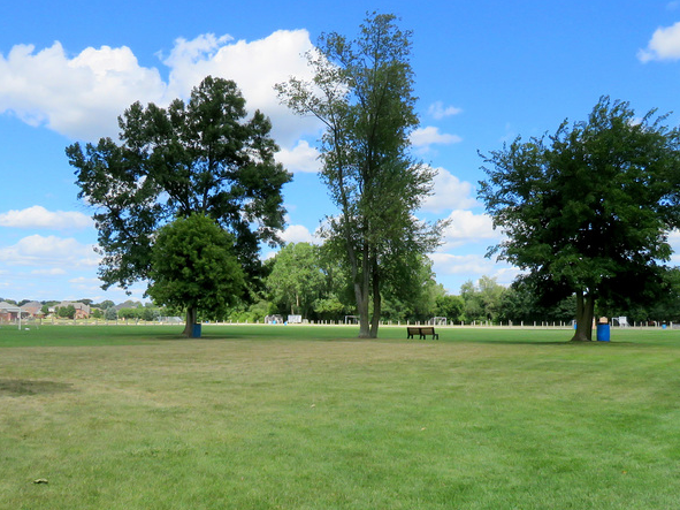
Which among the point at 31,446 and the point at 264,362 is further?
the point at 264,362

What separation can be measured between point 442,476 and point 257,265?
43318mm

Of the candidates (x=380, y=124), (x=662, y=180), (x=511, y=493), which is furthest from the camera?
(x=380, y=124)

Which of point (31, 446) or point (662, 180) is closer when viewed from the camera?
point (31, 446)

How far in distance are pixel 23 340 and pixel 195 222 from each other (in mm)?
12919

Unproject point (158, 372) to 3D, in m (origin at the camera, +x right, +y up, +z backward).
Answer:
(-5.15, -3.34, -16.93)

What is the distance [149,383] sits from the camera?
1411cm

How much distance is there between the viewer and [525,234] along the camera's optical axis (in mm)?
37942

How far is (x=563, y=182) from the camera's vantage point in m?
36.6

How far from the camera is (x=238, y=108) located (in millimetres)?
51115

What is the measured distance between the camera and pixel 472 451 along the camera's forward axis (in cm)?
734

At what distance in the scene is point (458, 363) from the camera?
20655mm

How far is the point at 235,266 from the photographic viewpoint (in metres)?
40.9

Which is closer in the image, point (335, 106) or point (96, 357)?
point (96, 357)

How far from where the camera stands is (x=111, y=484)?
591 cm

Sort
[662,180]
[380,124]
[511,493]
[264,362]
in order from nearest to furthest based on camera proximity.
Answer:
[511,493] < [264,362] < [662,180] < [380,124]

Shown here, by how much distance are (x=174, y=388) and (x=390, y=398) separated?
4.95 metres

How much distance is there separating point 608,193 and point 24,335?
41.8 meters

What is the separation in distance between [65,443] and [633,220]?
32224 millimetres

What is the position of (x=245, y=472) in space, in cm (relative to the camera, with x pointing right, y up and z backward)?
(-101, -234, -634)

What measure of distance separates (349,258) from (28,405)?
33.5 meters

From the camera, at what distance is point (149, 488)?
5764 mm

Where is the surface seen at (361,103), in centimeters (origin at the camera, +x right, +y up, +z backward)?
(156, 1068, -4329)
